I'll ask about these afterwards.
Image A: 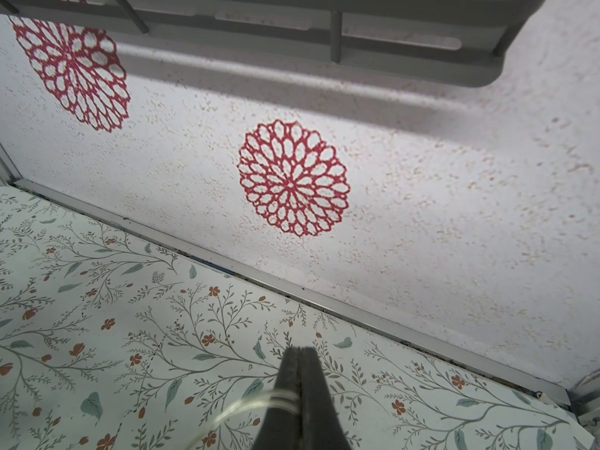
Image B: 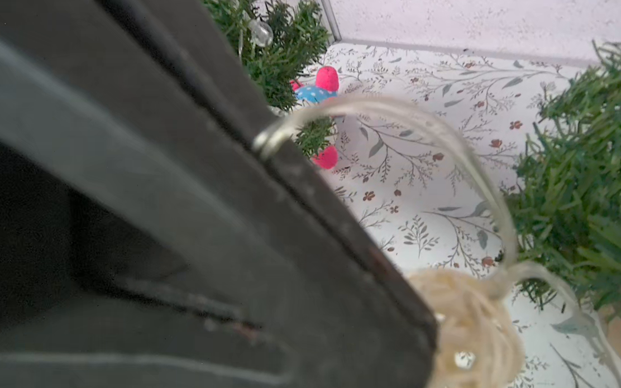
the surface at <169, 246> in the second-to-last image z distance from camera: 48.5cm.
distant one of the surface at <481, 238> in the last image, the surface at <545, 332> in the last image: The surface at <481, 238> in the last image.
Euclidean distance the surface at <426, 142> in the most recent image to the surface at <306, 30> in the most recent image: 25.3cm.
